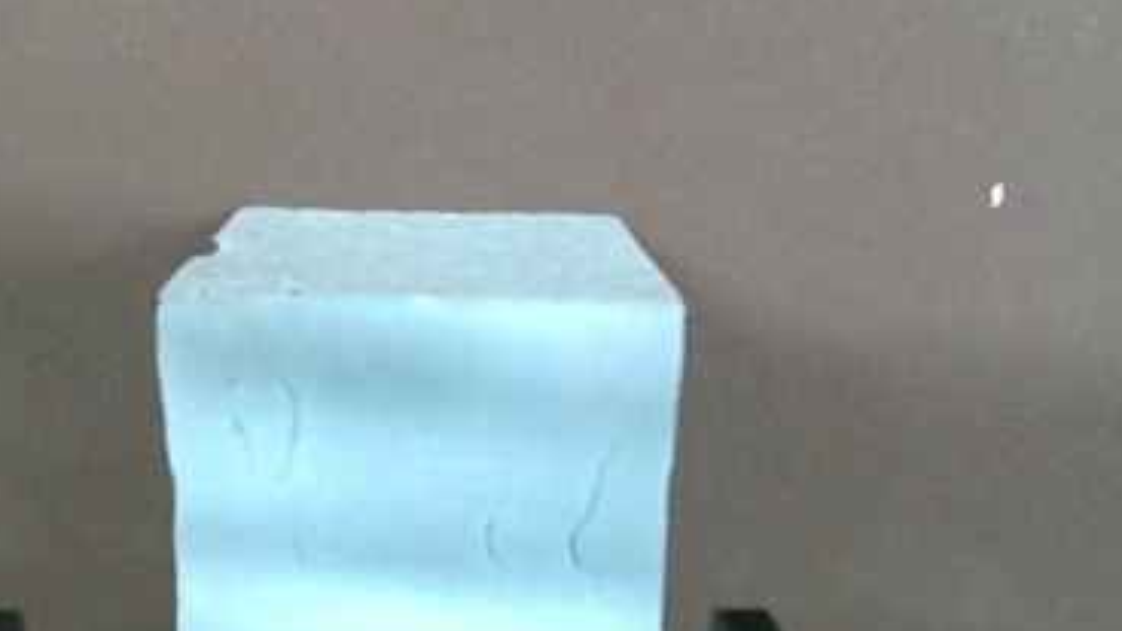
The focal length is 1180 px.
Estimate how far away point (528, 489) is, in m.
0.14
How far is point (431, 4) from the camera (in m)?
0.18
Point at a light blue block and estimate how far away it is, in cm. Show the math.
Location: (425, 400)
Endpoints: (177, 502), (665, 511)
Size in pixels = √((665 − 177)² + (511 − 502)²) = 488 px
Actual size ≈ 5.6 cm
Depth = focal length × actual size ÷ size in pixels = 1180 × 5.6 ÷ 488 = 13.5 cm
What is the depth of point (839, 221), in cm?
19.0
